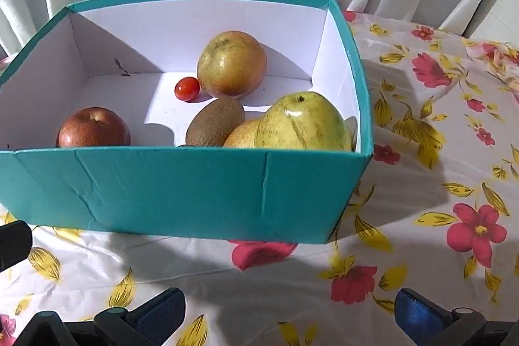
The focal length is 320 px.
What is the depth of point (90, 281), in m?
0.211
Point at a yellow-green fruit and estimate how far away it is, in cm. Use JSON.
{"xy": [302, 121], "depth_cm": 16.7}
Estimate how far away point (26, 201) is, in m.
0.184
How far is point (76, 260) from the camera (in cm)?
21.7
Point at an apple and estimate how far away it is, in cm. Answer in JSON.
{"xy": [91, 125], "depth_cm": 21.7}
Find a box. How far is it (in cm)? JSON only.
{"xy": [118, 53], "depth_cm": 29.6}
